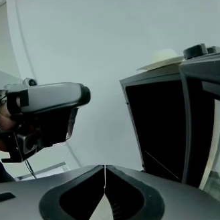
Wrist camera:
(1) How much distance separates the camera from the plate at (162, 63)? Report lengths in cm. Return JSON.
Solution: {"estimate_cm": 19.6}
(2) Give an estimate of the distance between the plate at (162, 63) and the point at (95, 130). Report lengths in cm. Return JSON.
Solution: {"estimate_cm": 70.8}
(3) Out of the point at (73, 29) and the point at (60, 175), which is closer in? Return JSON.
Solution: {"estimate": "point at (60, 175)"}
(4) What's the depth to the point at (38, 47)? Report lengths in cm. Return JSON.
Solution: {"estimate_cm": 59.5}
(5) the camera and the point at (75, 81) more than 200 cm apart? Return JSON.
Solution: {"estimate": false}
